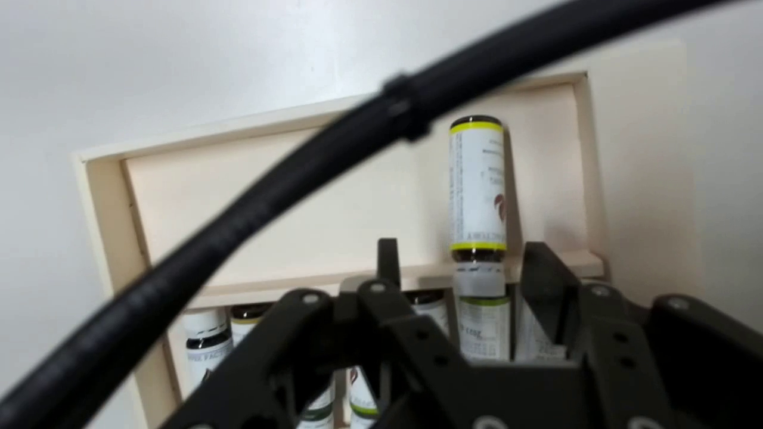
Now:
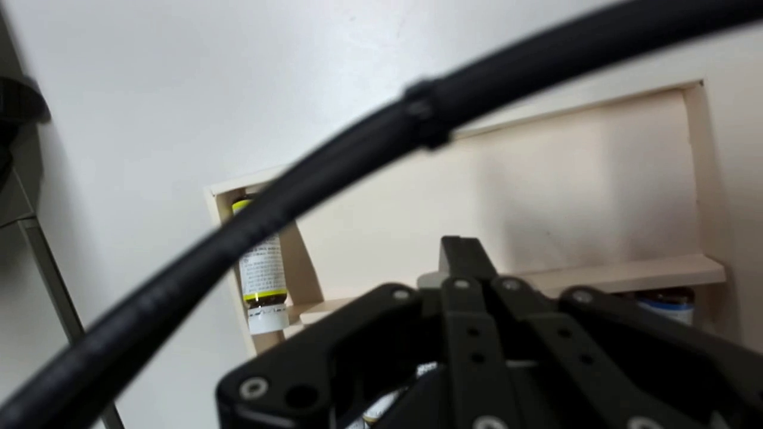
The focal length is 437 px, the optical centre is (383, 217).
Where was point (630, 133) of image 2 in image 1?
[526, 125]
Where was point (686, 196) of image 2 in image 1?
[575, 192]
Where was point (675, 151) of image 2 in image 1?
[566, 146]
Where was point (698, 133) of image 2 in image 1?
[587, 128]
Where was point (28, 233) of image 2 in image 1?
out of view
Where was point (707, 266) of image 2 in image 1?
[590, 260]
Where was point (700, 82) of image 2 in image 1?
[584, 73]
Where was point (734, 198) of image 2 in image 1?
[614, 193]
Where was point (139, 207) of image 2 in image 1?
[4, 171]
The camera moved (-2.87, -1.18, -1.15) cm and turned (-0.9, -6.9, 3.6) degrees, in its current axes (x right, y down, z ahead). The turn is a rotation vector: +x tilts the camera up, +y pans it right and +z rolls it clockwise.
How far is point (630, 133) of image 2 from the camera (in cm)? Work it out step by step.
In image 1: (526, 125)
Lens distortion: small
With the camera's turn undone = (526, 125) rotated by (0.9, 6.9, -3.6) degrees = (581, 102)
Disparity in x = 581 - 630 = -49 px
Pixels from centre = 581 - 383 = 198 px
Depth = (focal length * move right - pixels from centre * move ahead) / disparity = (437 * (-2.87) - 198 * (-1.15)) / (-49) = (-1254.19 - (-227.7)) / (-49) = -1026.49 / (-49) = 20.9 cm
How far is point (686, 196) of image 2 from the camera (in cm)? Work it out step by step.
In image 1: (575, 192)
Lens distortion: small
With the camera's turn undone = (575, 192) rotated by (0.9, 6.9, -3.6) degrees = (640, 169)
Disparity in x = 640 - 686 = -46 px
Pixels from centre = 640 - 383 = 257 px
Depth = (focal length * move right - pixels from centre * move ahead) / disparity = (437 * (-2.87) - 257 * (-1.15)) / (-46) = (-1254.19 - (-295.55)) / (-46) = -958.64 / (-46) = 20.8 cm
